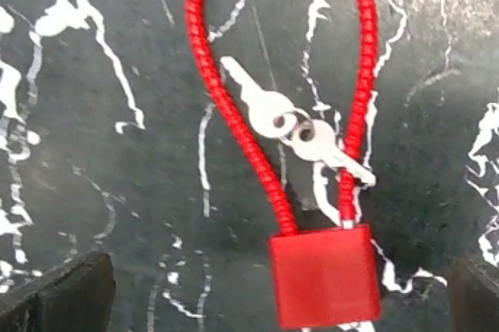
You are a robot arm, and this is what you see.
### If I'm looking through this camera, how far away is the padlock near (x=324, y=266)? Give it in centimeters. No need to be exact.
about 20 cm

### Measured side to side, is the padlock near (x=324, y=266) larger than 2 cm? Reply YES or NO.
YES

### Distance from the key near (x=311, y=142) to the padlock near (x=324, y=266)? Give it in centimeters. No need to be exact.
about 4 cm

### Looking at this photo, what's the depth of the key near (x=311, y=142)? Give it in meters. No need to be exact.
about 0.21 m

